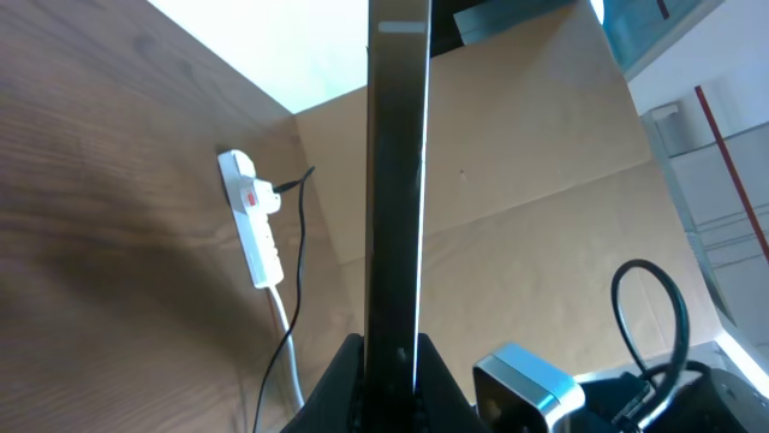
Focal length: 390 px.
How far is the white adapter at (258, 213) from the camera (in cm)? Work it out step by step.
Physical size ≈ 20.4 cm
Endpoints: (241, 151), (278, 283)
Size in pixels = sqrt((278 - 241)^2 + (283 - 151)^2) = 137 px
Distance from the camera = focal length * physical size / size in pixels = 390 * 20.4 / 137 = 58.1 cm
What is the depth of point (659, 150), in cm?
266.7
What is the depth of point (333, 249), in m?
0.992
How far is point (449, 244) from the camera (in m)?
0.925
